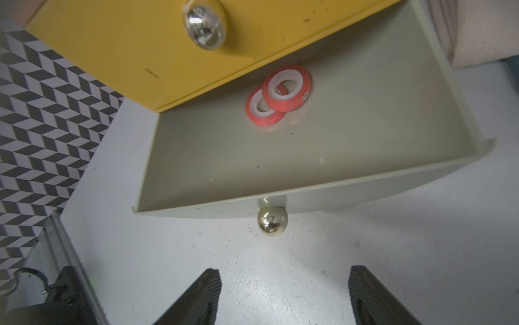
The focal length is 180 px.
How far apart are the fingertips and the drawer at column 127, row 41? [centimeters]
It measures 14.5 centimeters.
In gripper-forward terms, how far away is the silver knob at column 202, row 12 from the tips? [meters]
0.039 meters along the approach axis.
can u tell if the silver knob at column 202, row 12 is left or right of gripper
Should be left.
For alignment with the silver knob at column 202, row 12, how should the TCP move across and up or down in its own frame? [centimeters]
It's 3.6 centimeters left and 11.0 centimeters up in the gripper's frame.
